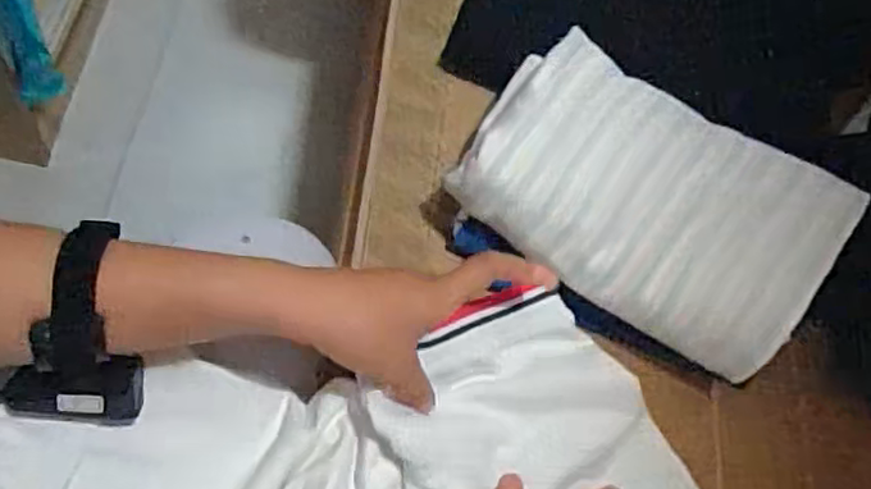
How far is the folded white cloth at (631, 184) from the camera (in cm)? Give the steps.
Opposite edges: (488, 110), (813, 297)
Actual span: about 24.6 cm
Span in pixels = sqrt((813 - 488)^2 + (297 - 110)^2) = 375 px
Focal length: about 790 px
Depth = focal length * actual span / span in pixels = 790 * 24.6 / 375 = 51.8 cm
